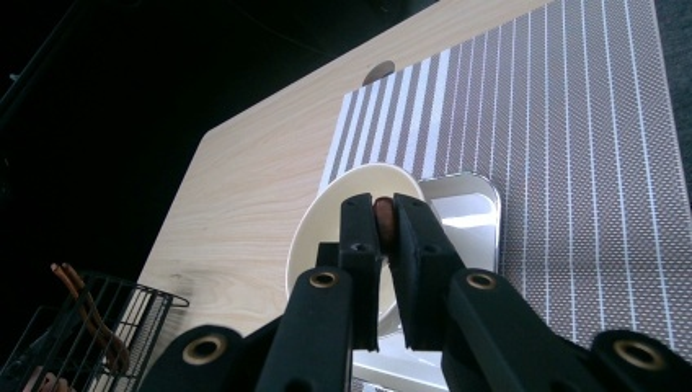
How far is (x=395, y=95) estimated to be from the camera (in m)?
0.387

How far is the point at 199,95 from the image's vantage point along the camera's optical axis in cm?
134.5

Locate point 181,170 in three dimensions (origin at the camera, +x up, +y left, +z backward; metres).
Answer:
(0.092, 0.598, -1.294)

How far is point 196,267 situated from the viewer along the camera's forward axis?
54.5 cm

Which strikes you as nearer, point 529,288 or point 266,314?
point 529,288

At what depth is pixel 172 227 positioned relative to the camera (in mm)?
708

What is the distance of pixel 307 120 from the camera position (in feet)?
1.649

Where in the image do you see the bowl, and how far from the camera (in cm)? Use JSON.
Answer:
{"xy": [327, 221], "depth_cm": 28.3}

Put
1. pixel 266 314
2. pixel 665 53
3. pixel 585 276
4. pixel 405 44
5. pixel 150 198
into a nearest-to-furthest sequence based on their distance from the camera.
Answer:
pixel 585 276 → pixel 665 53 → pixel 266 314 → pixel 405 44 → pixel 150 198

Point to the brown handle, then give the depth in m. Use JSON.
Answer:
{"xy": [384, 221], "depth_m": 0.106}

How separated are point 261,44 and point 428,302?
1.639m

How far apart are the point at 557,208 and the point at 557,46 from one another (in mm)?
138

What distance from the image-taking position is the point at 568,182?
0.224 metres

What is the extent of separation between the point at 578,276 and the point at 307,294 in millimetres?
193

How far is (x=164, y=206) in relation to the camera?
1.253m

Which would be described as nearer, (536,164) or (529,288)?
(529,288)

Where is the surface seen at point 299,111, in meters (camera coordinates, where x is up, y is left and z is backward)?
(0.126, 0.069, -0.534)

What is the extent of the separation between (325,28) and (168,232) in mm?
1192

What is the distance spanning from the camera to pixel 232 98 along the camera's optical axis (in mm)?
1431
